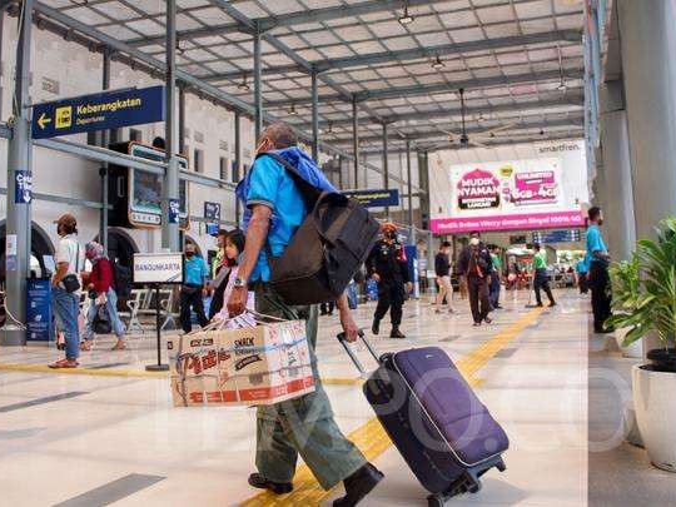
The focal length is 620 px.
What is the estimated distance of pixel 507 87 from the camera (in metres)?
21.5

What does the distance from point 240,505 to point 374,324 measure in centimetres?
675

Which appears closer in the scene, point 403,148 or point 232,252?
point 232,252

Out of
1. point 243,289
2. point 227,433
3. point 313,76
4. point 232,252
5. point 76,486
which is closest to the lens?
point 243,289

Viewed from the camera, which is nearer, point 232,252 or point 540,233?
point 232,252

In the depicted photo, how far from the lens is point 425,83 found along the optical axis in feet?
67.8

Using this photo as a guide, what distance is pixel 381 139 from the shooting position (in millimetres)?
28611

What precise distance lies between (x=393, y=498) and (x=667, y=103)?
2.53 metres

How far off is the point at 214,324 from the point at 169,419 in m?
2.03

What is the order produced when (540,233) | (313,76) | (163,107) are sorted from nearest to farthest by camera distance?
(163,107) < (313,76) < (540,233)

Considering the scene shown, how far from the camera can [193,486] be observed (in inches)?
102

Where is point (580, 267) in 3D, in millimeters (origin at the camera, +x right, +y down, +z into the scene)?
(5115, 292, 13337)

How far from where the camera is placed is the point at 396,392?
2.23 metres

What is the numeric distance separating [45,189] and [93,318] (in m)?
6.51

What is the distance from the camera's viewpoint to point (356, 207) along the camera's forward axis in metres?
2.32

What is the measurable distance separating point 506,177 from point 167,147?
17.6 metres

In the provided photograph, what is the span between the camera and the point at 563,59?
1884 cm

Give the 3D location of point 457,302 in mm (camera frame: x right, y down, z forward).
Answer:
(3898, 1597, 20481)

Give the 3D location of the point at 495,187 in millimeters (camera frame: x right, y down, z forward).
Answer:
(6719, -2841, 26905)

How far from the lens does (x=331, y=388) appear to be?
188 inches

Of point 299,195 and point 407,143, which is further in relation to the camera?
point 407,143

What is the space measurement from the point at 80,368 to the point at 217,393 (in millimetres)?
5066

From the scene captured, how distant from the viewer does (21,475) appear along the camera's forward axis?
278 cm
